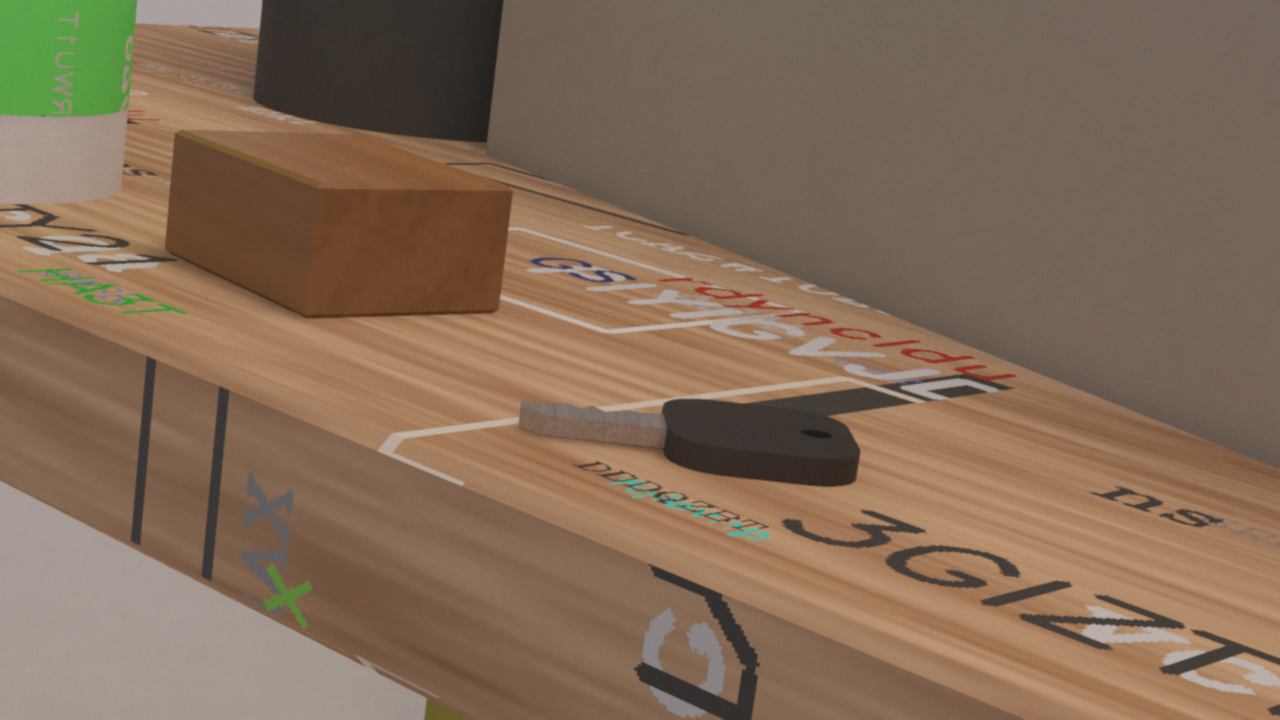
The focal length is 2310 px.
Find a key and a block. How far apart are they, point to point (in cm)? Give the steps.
Key: pixel (718, 438), depth ~ 28.2 cm
Block: pixel (337, 224), depth ~ 33.1 cm
Difference in the image plane ~ 6.0 cm
Depth difference = 33.1 - 28.2 = 4.9 cm
Straight-line distance = sqrt(difference in the image plane**2 + depth difference**2) = sqrt(6.0**2 + 4.9**2) = 7.7 cm
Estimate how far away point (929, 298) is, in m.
0.386
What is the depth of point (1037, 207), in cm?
36.3
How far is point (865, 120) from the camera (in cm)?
40.1
